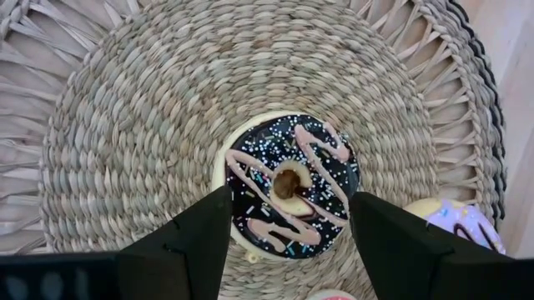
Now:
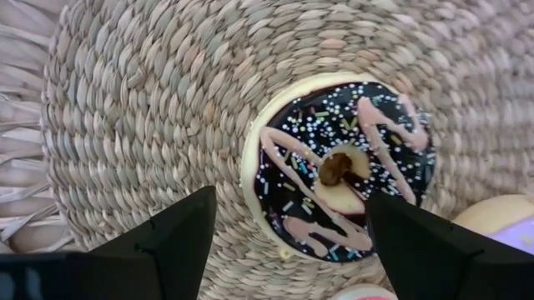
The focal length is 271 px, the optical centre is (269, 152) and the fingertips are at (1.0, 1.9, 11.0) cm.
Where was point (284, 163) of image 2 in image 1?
[244, 176]
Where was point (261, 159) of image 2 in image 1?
[227, 173]
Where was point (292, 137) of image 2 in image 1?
[249, 155]
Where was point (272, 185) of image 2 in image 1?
[236, 193]
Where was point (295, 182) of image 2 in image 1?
[254, 190]
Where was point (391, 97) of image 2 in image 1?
[318, 124]
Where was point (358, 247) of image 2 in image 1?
[309, 241]
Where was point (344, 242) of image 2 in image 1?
[297, 238]
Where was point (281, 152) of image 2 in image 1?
[242, 167]
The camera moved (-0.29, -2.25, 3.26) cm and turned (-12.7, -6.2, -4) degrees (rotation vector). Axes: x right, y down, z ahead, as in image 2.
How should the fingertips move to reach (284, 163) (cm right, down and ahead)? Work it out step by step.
In image 1: (244, 176)
Lens distortion: small
Without the rotation = (244, 176) rotated by (12.7, 6.2, 4) degrees = (274, 115)
Disparity in y = 115 - 163 = -48 px
Pixels from centre = 115 - 152 = -37 px
Depth = (focal length * move down - pixels from centre * move ahead) / disparity = (271 * (-2.25) - (-37) * 3.26) / (-48) = (-609.75 - (-120.62)) / (-48) = -489.13 / (-48) = 10.2 cm
Right of the camera = (x - centre x) * depth / focal length = (284 - 269) * 10.2 / 271 = 0.6 cm
Down from the camera = (y - centre y) * depth / focal length = (163 - 152) * 10.2 / 271 = 0.4 cm
From the fingertips = (right, down, depth) - fingertips = (0.6, 0.4, 10.2) - (1.0, 1.9, 11.0) = (-0.4, -1.5, -0.8) cm
Would closing now pinch that exact spot? maybe
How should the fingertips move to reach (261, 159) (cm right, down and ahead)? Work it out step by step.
In image 1: (227, 173)
Lens distortion: small
Without the rotation = (227, 173) rotated by (12.7, 6.2, 4) degrees = (257, 111)
Disparity in y = 111 - 159 = -48 px
Pixels from centre = 111 - 152 = -41 px
Depth = (focal length * move down - pixels from centre * move ahead) / disparity = (271 * (-2.25) - (-41) * 3.26) / (-48) = (-609.75 - (-133.66)) / (-48) = -476.09 / (-48) = 9.9 cm
Right of the camera = (x - centre x) * depth / focal length = (261 - 269) * 9.9 / 271 = -0.3 cm
Down from the camera = (y - centre y) * depth / focal length = (159 - 152) * 9.9 / 271 = 0.3 cm
From the fingertips = (right, down, depth) - fingertips = (-0.3, 0.3, 9.9) - (1.0, 1.9, 11.0) = (-1.3, -1.6, -1.1) cm
Would closing now pinch that exact spot? no
